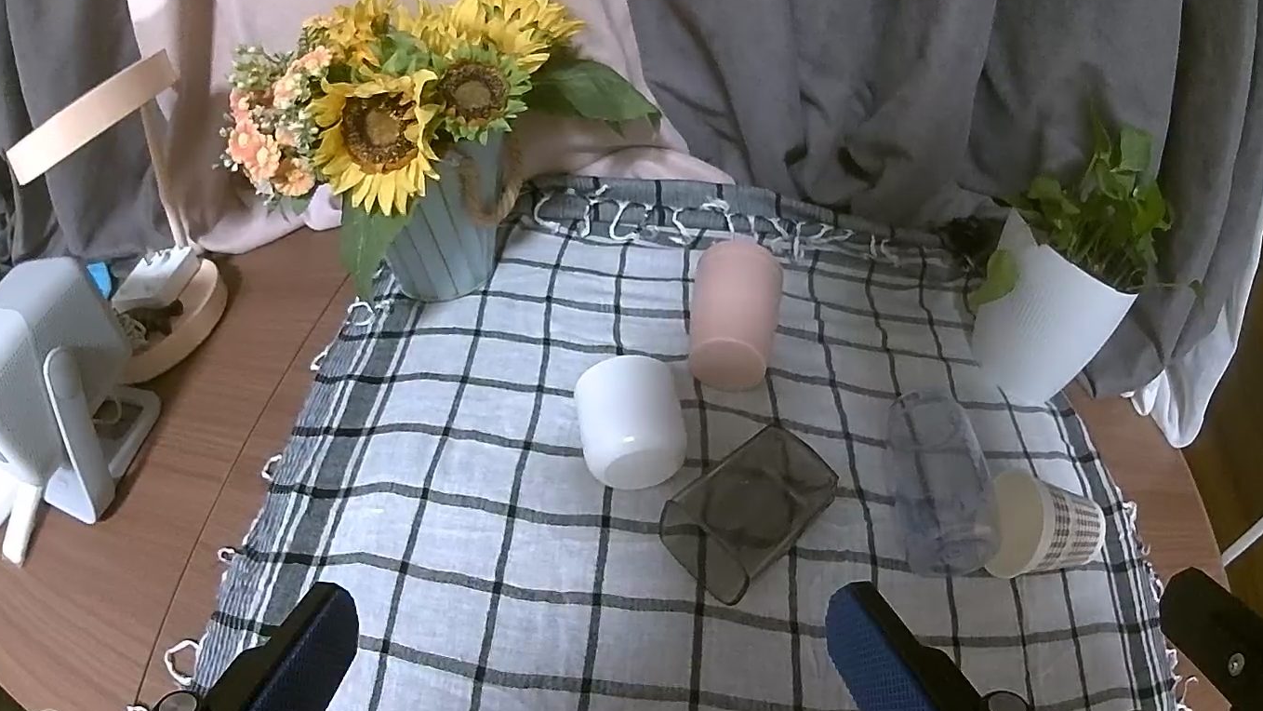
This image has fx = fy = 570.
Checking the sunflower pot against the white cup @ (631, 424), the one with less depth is the white cup.
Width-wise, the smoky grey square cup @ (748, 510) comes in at 7.4 cm.
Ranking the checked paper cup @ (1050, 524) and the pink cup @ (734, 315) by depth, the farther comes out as the pink cup.
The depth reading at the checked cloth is 28.9 cm.
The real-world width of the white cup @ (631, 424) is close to 6.3 cm.
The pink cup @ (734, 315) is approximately 6.6 cm in width.
